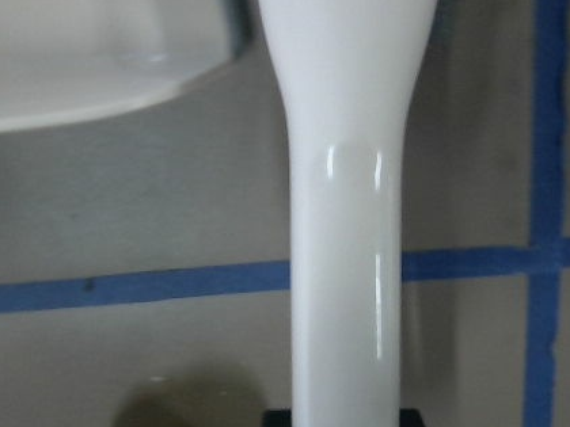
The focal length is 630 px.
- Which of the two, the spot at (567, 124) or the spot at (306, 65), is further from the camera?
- The spot at (567, 124)
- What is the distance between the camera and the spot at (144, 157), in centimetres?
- Approx. 18.6cm
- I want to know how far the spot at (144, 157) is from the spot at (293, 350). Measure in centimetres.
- Approx. 7.9cm
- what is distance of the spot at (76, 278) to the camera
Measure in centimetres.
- Approx. 20.1cm
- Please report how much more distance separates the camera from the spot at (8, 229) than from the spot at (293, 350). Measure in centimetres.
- Approx. 5.7cm
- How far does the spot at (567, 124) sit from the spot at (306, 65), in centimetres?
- Approx. 8.9cm
